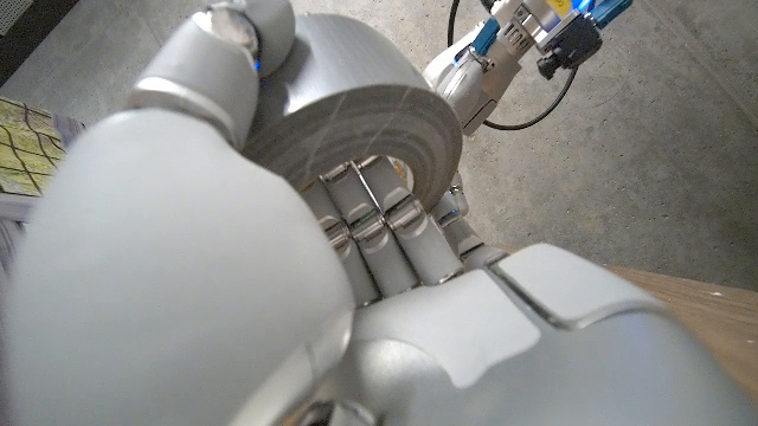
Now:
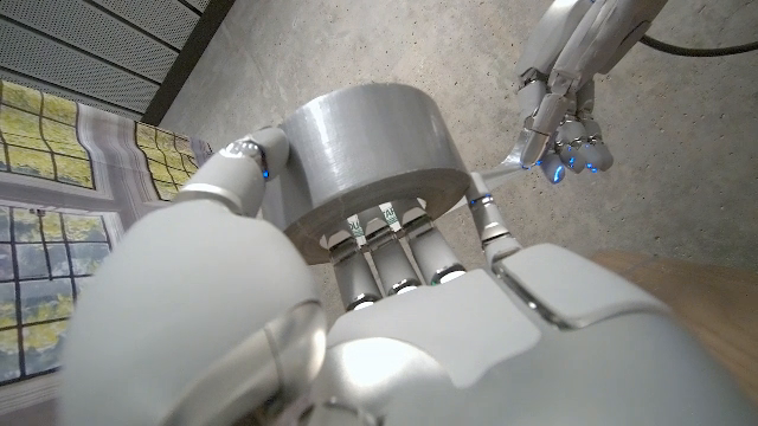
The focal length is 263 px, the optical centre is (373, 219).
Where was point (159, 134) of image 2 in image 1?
[1, 104]
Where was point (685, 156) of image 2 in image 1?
[547, 171]
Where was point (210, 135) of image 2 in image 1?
[85, 113]
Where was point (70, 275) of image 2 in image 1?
out of view
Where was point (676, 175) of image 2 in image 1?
[542, 185]
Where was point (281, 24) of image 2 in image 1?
out of view
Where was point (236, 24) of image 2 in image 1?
out of view
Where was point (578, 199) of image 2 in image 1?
[477, 202]
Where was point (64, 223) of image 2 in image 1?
out of view
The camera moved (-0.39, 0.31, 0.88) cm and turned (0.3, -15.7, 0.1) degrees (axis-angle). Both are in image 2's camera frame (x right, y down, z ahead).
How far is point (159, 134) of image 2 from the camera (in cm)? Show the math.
Match in image 1: (1, 104)
Lens distortion: small, but non-square pixels can throw off triangulation
Depth ≈ 80.3 cm
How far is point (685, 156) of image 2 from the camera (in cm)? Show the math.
Match in image 1: (547, 171)
Lens distortion: small
Corrected for the turn = (547, 171) rotated by (-0.3, 15.7, -0.1) degrees = (677, 159)
Shift in x = 677 − 685 = -8 px, too small to triangulate
Depth ≈ 52.2 cm
